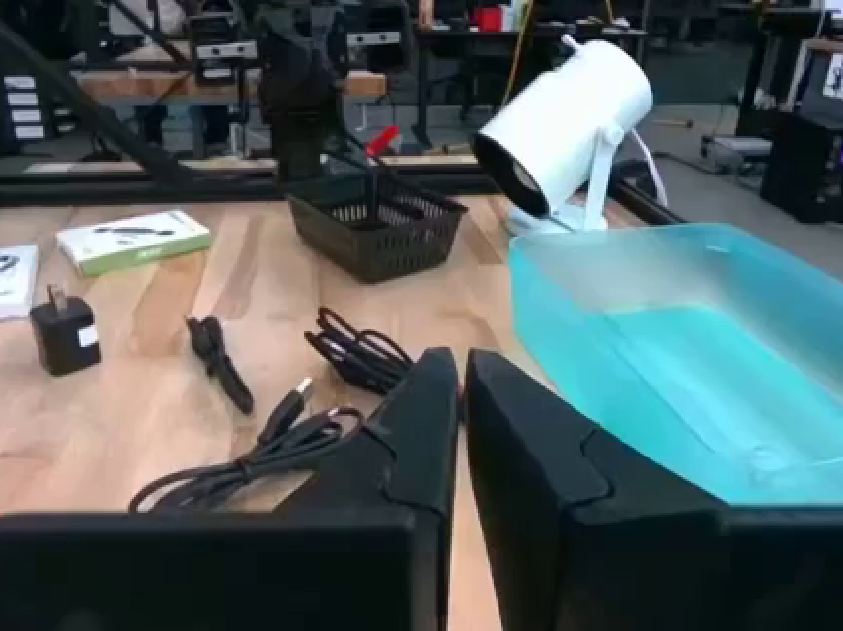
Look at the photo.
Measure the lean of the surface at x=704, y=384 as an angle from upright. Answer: 87 degrees.
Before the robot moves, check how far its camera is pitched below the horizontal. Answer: 29 degrees.
